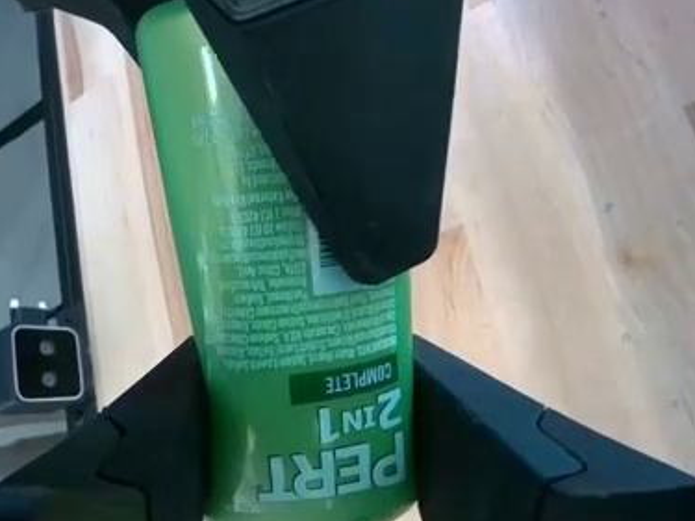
Input: Checking: how far is the green bottle at 299,336 from my camera right now (cm)? Answer in a sentence.
Output: The camera depth at the green bottle at 299,336 is 7.9 cm.
Input: Estimate the camera's range to pixel 63,78. (in cm) Answer in a sentence.
Output: The distance between the lens and pixel 63,78 is 39.2 cm.
Input: From where this photo was taken, how far away is pixel 445,412 (cm)? Answer in a sentence.
Output: Pixel 445,412 appears at a camera distance of 8.3 cm.
Input: Checking: how far is pixel 490,301 from my camera right now (cm)? Answer in a sentence.
Output: In camera coordinates, pixel 490,301 has a depth of 25.3 cm.
Input: How far is pixel 449,227 from where the picture was taken (cm)? Answer in a sentence.
Output: From where the picture was taken, pixel 449,227 is about 26.5 cm away.
Input: What is the distance between the camera and pixel 440,271 (cm)? Answer in a sentence.
Output: The depth of pixel 440,271 is 26.4 cm.
